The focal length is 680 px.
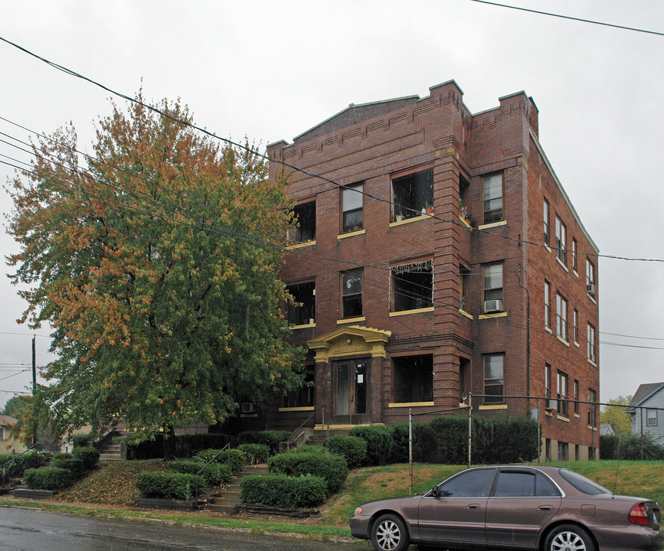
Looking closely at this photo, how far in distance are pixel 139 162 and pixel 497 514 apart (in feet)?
53.9

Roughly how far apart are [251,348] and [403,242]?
7516 millimetres

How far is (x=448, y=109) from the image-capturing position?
2581cm

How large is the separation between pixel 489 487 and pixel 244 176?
16.6 metres

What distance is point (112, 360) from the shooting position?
20234 millimetres

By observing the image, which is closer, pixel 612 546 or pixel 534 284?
pixel 612 546

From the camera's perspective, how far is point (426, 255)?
84.3 ft

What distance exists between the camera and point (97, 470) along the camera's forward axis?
1003 inches

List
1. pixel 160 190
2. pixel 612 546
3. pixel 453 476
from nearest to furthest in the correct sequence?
1. pixel 612 546
2. pixel 453 476
3. pixel 160 190

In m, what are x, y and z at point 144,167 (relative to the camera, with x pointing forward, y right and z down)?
(22.41, -6.18, -3.57)

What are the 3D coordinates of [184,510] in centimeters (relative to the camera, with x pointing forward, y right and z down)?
(1897, -410, 657)

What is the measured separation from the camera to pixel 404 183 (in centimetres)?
2778

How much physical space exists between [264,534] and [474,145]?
704 inches

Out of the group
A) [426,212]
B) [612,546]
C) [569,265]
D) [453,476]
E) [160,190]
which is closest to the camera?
[612,546]

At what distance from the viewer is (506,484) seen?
10.8 metres

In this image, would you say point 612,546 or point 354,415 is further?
point 354,415

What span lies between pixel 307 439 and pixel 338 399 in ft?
6.98

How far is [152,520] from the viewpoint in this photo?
1723 cm

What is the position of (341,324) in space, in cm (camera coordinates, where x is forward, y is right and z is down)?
(2764, 37, 201)

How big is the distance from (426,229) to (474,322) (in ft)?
13.2

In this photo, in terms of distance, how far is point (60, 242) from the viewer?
2125 centimetres

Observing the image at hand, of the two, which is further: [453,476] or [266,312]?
[266,312]

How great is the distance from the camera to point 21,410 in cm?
2219
